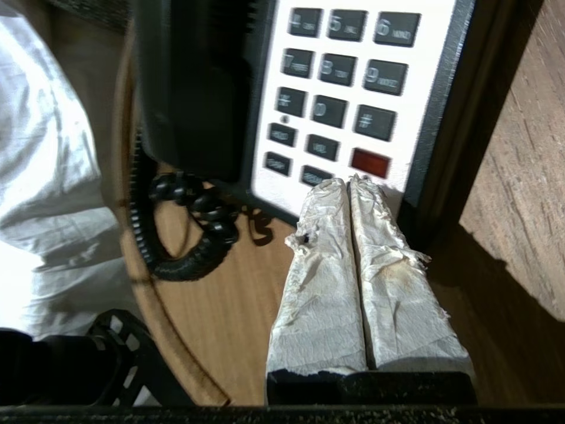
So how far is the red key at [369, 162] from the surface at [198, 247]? 13.6 centimetres
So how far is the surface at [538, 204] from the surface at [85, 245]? 55.4 centimetres
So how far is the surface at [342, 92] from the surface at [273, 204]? 5.8 centimetres
